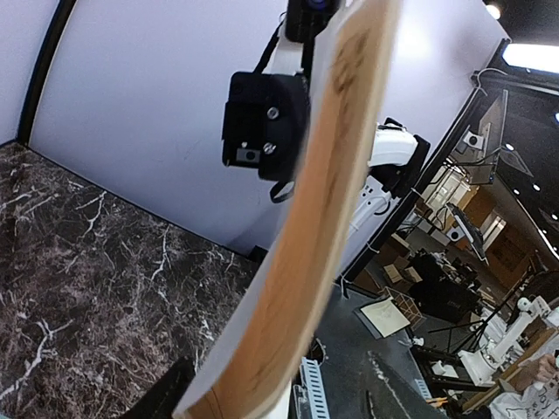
Which one is less deep in the scene, the spot at x=160, y=143 or the spot at x=382, y=140?
=> spot at x=382, y=140
Which is the far one, the spot at x=78, y=236 or the spot at x=35, y=291?
=> spot at x=78, y=236
Work out how far the spot at x=96, y=178 is from the camera's viewpoint. Report lengths in inches. Round it. Just the number.
=> 27
Which one is closer up, the spot at x=27, y=325 or the spot at x=128, y=400?
=> spot at x=128, y=400
distance from the spot at x=128, y=400 to the spot at x=27, y=325 in inches? Round it. Just the number.
=> 15
Find the real distance, not the image one, between the spot at x=96, y=178 and the spot at x=78, y=236. Report lengths in inches. Round it. Just the number.
=> 11
